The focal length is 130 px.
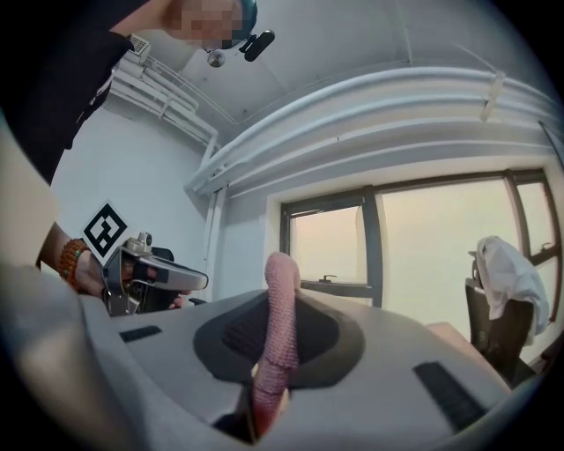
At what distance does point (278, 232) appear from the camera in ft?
4.628

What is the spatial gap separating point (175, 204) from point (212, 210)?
53.3 cm

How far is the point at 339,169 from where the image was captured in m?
0.954

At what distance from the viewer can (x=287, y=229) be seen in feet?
4.735

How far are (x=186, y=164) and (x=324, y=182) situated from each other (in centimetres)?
187.9

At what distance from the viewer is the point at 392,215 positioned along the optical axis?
36.64 inches

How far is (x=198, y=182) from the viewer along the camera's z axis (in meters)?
1.404

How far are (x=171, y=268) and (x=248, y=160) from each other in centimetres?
114.3

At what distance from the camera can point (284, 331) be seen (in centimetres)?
7.6

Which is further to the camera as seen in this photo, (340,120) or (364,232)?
(364,232)

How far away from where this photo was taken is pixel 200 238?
1.689 metres

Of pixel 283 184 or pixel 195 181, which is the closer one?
pixel 283 184

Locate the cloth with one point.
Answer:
(280, 326)

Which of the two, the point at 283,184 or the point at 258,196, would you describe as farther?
the point at 258,196

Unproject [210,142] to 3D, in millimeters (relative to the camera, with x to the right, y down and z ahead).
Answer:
(-933, -1060, 1445)

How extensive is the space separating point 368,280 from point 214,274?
1.611 metres

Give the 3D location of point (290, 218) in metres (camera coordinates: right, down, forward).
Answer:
(0.093, -0.063, 1.460)

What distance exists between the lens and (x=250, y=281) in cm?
120.4
